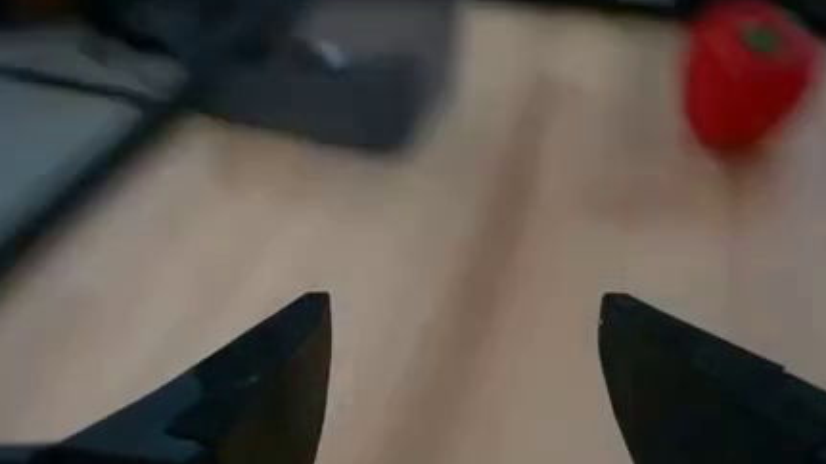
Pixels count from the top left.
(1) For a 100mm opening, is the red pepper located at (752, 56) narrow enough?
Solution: Yes
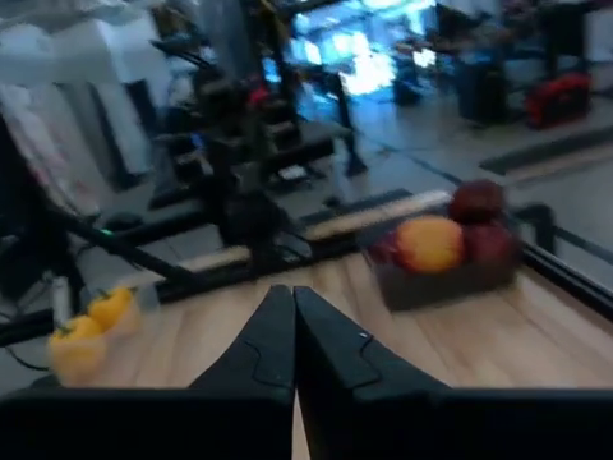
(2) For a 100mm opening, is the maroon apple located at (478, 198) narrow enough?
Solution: Yes
